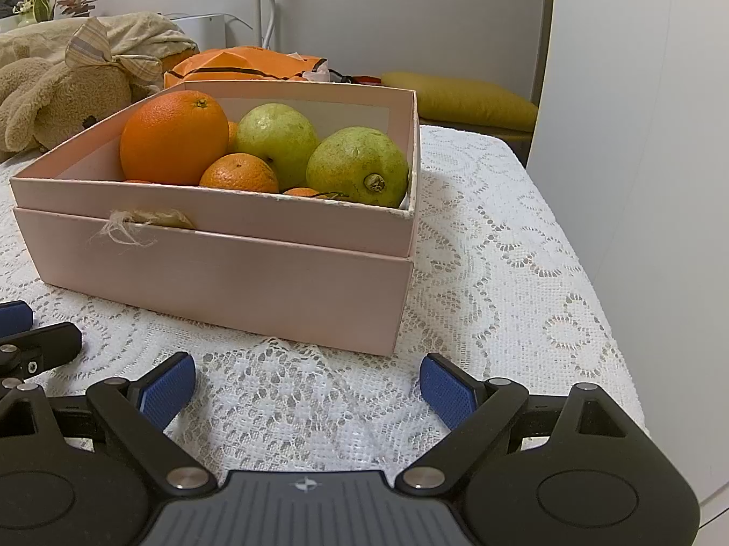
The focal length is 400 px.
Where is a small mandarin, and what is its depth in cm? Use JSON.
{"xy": [240, 173], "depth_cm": 21.8}
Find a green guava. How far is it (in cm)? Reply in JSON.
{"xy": [278, 140], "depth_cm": 24.0}
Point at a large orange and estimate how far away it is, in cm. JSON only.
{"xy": [174, 138], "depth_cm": 22.0}
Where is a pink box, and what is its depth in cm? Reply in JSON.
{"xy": [216, 275], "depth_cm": 15.3}
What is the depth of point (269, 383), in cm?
14.9
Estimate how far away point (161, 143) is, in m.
0.220
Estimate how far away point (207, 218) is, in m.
0.141
